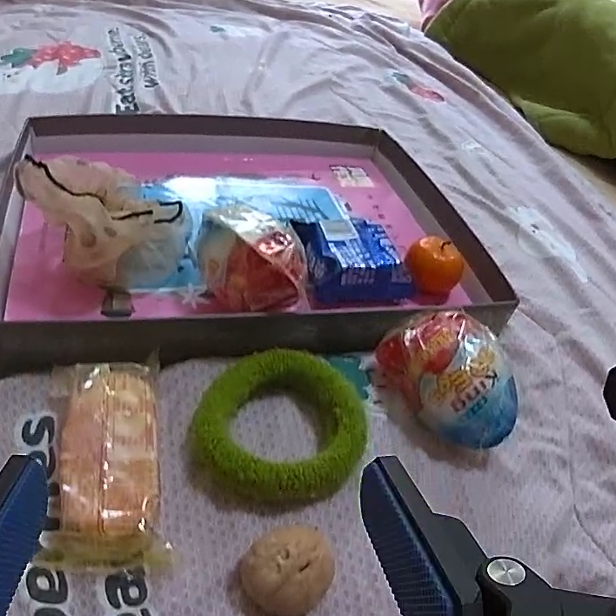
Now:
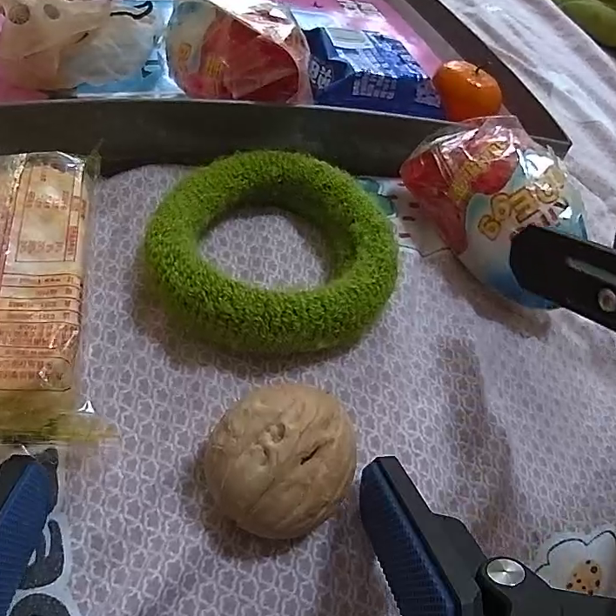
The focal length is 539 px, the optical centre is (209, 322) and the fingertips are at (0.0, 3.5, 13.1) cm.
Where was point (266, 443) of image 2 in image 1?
[278, 561]
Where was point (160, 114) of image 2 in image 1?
[199, 324]
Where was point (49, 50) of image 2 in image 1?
[109, 262]
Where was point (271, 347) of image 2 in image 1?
[281, 497]
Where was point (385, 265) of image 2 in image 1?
[356, 438]
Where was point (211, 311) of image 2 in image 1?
[242, 478]
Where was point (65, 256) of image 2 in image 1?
[146, 446]
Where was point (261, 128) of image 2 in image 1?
[272, 324]
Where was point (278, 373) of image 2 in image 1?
[286, 513]
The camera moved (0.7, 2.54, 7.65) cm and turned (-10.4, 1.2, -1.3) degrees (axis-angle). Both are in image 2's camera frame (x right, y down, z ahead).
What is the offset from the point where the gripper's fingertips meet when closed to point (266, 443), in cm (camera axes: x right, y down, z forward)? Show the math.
Same point in image 1: (278, 561)
Lens distortion: too large to triangulate
Depth ≈ 10.5 cm
Right of the camera = (x - centre x) * depth / focal length = (266 - 209) * 10.5 / 539 = 1.1 cm
Down from the camera = (y - centre y) * depth / focal length = (443 - 322) * 10.5 / 539 = 2.4 cm
Offset = (right, down, depth) - fingertips = (1.1, 2.4, 10.5) - (0.0, 3.5, 13.1) = (1.1, -1.1, -2.6) cm
Would the fingertips close on that exact spot? maybe
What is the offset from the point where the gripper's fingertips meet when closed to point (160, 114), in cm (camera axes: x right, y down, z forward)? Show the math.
Same point in image 1: (199, 324)
Lens distortion: too large to triangulate
Depth ≈ 16.8 cm
Right of the camera ≈ -1.6 cm
Down from the camera ≈ -6.9 cm
Offset = (right, down, depth) - fingertips = (-1.6, -6.9, 16.8) - (0.0, 3.5, 13.1) = (-1.6, -10.4, 3.7) cm
Would the fingertips close on that exact spot? no
